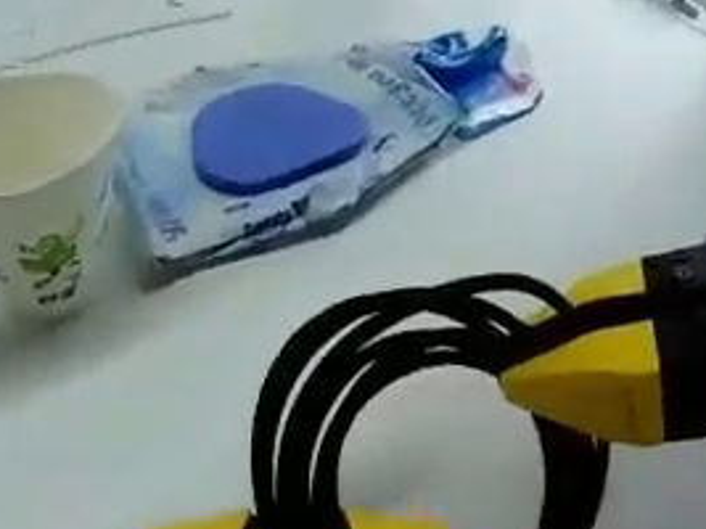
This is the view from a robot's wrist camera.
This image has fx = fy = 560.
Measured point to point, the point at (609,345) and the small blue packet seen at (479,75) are 33.7 cm apart.
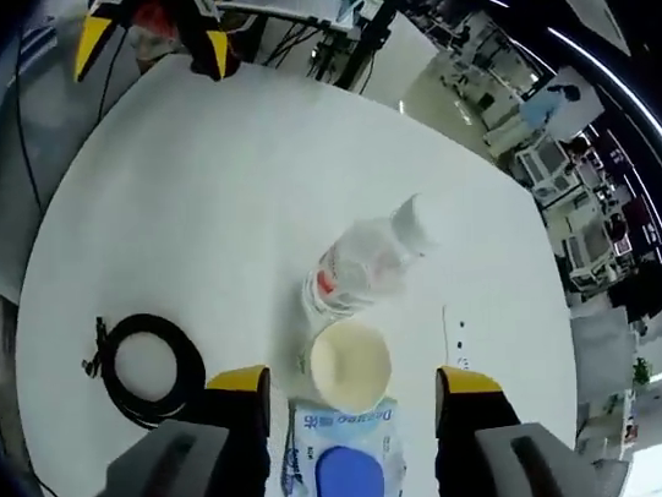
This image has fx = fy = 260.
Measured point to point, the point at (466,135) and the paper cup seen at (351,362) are 336.7 cm apart.
